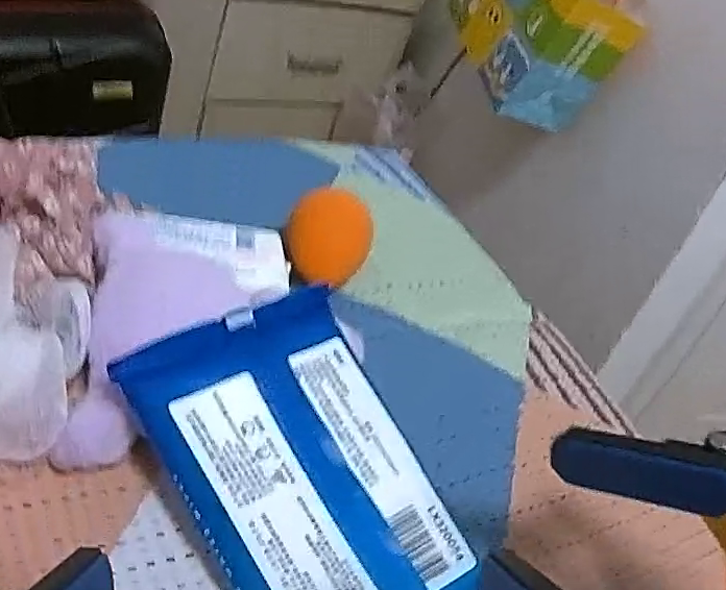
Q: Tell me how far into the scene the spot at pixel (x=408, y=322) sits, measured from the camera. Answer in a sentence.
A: The camera's distance to the spot at pixel (x=408, y=322) comes out to 0.359 m.
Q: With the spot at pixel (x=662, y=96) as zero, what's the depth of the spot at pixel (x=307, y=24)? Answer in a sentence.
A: The additional distance from the camera to the spot at pixel (x=307, y=24), beyond the spot at pixel (x=662, y=96), is 0.330 m.
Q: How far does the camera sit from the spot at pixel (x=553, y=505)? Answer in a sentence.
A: Looking through the camera, the spot at pixel (x=553, y=505) is about 0.301 m away.
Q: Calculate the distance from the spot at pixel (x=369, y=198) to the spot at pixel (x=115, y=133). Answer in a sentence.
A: Taking depth into account, the spot at pixel (x=369, y=198) and the spot at pixel (x=115, y=133) are 0.541 m apart.
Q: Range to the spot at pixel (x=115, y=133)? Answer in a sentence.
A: The camera depth at the spot at pixel (x=115, y=133) is 0.875 m.
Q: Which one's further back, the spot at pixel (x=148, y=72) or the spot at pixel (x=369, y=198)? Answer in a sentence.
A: Of the two, the spot at pixel (x=148, y=72) and the spot at pixel (x=369, y=198), the farther is the spot at pixel (x=148, y=72).
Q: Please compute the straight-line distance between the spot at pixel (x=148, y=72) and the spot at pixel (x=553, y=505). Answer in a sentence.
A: The Euclidean distance from the spot at pixel (x=148, y=72) to the spot at pixel (x=553, y=505) measures 0.728 m.
